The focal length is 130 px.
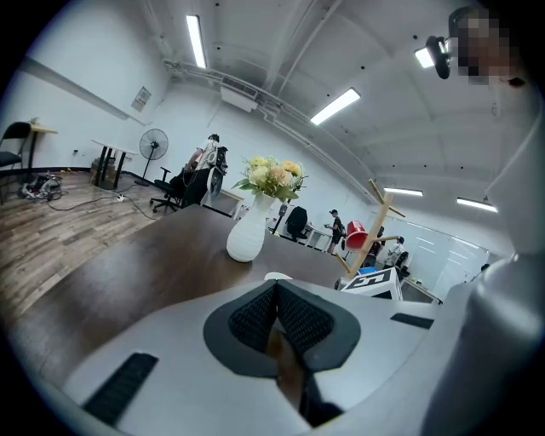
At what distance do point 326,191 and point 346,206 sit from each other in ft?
3.488

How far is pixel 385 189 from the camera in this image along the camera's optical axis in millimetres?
3004

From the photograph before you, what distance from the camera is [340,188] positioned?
4.010 metres

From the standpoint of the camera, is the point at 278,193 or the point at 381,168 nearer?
the point at 278,193

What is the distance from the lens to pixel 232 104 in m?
2.522

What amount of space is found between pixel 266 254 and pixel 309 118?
2842 millimetres

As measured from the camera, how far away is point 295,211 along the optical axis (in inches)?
139.05

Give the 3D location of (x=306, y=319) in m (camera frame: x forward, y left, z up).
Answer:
(0.074, -0.023, -0.072)

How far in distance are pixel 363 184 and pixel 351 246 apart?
4.989 metres

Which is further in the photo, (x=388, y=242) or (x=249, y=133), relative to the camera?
(x=388, y=242)

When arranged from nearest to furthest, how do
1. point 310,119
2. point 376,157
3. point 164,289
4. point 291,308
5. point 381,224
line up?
point 291,308
point 164,289
point 381,224
point 310,119
point 376,157

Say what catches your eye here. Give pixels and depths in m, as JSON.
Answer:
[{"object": "wooden mug tree", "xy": [375, 223], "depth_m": 0.257}, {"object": "red cup", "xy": [355, 236], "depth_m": 0.296}]

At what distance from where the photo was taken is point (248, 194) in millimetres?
3288

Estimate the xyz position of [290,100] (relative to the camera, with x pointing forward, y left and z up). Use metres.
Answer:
(2.559, -0.439, 2.880)

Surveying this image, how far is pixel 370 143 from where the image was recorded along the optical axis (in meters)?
2.640

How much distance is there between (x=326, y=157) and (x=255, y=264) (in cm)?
371.3

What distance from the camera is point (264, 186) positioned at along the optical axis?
1.044 feet

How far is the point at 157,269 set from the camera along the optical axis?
0.176m
